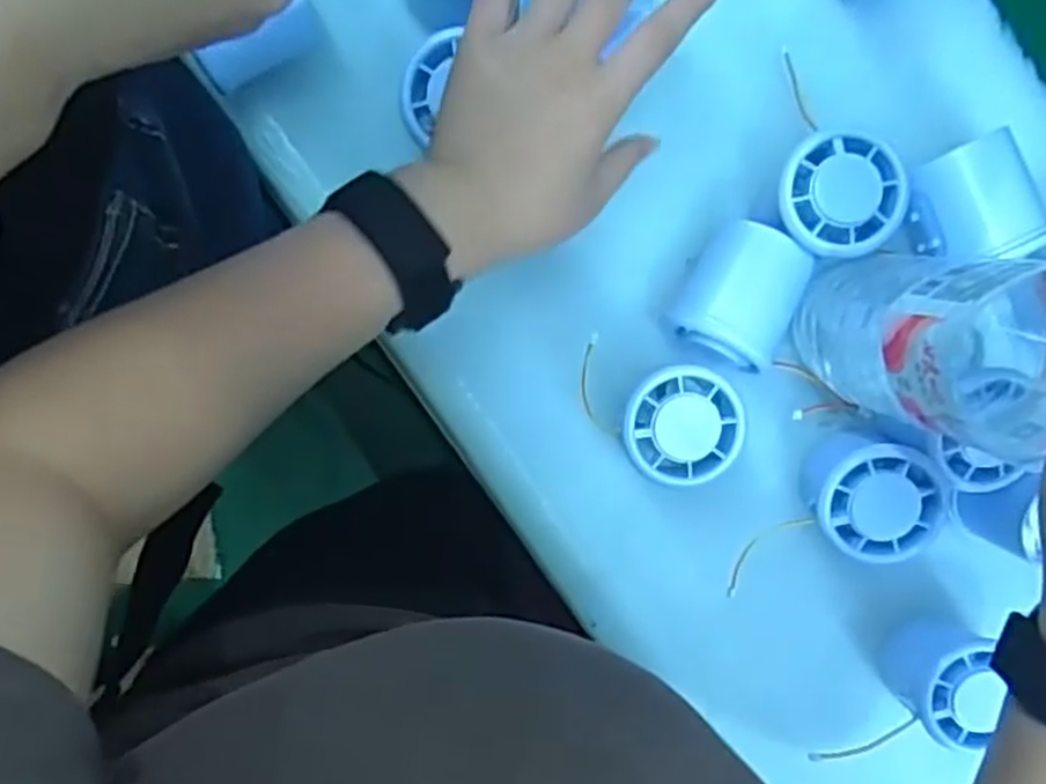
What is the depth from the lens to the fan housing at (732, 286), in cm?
42.4
